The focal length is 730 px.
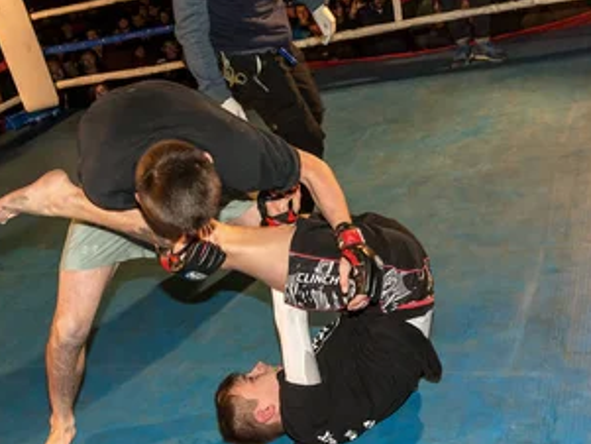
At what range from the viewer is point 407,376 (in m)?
2.02

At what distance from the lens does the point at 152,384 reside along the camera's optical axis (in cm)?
253

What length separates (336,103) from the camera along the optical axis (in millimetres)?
4791

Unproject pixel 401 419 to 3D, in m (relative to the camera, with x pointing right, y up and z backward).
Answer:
(0.30, -0.55, -2.07)

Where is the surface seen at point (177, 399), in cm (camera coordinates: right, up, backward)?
(-39, -58, -242)

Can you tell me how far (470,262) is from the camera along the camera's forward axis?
104 inches

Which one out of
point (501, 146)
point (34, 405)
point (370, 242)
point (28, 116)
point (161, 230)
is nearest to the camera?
point (161, 230)

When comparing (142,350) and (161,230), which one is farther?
(142,350)

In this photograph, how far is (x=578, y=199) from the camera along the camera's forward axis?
2.84 metres

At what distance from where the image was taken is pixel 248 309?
109 inches

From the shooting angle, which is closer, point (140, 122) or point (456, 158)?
point (140, 122)

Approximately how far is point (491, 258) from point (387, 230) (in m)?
0.70

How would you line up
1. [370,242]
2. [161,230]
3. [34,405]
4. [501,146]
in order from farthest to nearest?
1. [501,146]
2. [34,405]
3. [370,242]
4. [161,230]

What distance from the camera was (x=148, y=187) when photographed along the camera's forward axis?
1.68 m

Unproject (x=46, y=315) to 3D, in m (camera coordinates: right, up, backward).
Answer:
(-1.08, -0.40, -3.17)

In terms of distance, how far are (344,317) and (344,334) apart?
0.20 ft

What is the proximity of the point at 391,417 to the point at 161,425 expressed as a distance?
0.74 meters

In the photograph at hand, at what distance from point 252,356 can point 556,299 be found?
101 cm

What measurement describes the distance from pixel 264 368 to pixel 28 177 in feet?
11.3

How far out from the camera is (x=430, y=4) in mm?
6134

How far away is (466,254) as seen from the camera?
8.82 ft

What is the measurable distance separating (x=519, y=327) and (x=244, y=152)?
3.32 ft
